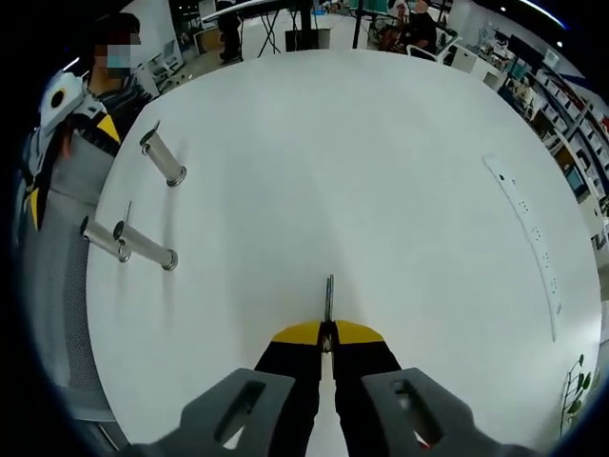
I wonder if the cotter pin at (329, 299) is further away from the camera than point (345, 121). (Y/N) N
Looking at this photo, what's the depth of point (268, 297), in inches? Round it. Approximately 5 inches
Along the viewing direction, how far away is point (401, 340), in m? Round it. Approximately 0.12 metres
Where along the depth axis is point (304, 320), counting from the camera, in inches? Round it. Approximately 5 inches
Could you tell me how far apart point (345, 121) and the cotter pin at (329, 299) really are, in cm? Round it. Approximately 19 centimetres
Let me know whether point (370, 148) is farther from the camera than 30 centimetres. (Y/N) N
